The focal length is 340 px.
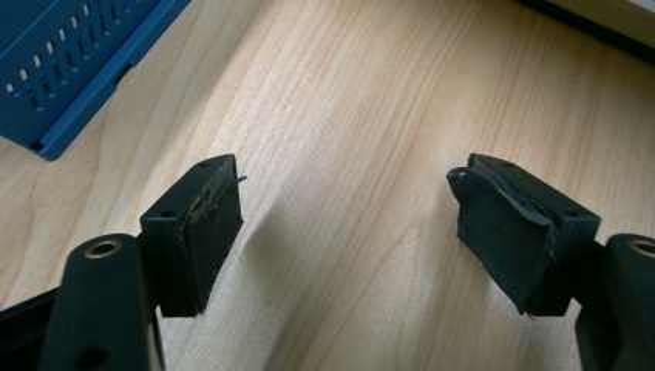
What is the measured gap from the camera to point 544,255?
0.06 meters

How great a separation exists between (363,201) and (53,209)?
11.2 centimetres

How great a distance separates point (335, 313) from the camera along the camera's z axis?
0.10 m

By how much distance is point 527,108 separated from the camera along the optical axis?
0.12m

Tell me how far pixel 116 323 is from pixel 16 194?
0.11 meters

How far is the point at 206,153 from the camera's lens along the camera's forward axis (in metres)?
0.12

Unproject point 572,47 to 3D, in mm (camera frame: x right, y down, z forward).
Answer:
(92, -52, 125)

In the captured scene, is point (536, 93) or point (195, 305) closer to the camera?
point (195, 305)

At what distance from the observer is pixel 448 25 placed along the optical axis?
13.4 cm

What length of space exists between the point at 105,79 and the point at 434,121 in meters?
0.13

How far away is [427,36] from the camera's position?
0.13 metres

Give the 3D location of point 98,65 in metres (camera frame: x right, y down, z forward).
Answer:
(-0.092, -0.048, 0.134)

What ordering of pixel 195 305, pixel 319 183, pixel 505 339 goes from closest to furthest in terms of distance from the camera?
pixel 195 305 < pixel 505 339 < pixel 319 183

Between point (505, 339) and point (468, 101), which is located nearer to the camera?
point (505, 339)

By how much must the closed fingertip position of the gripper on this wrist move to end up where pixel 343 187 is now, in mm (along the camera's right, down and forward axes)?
(1, 5, 5)

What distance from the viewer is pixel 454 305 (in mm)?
97

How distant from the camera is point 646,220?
0.329 ft

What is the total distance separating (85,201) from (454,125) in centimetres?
13.5

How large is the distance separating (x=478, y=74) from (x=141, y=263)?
0.405 ft

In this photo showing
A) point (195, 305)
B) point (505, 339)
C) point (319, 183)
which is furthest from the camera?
point (319, 183)

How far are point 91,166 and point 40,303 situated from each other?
0.08 m

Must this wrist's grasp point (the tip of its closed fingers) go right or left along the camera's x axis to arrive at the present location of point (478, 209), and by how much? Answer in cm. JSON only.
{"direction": "right", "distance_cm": 3.3}

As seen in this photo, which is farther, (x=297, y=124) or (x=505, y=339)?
(x=297, y=124)

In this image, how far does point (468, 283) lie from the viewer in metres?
0.10

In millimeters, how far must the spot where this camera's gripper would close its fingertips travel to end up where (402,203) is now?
22

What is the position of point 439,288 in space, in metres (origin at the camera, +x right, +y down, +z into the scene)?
(0.033, 0.030, 0.099)

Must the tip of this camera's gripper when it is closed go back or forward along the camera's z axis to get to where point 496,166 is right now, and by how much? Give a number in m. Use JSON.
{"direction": "back", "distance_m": 0.025}
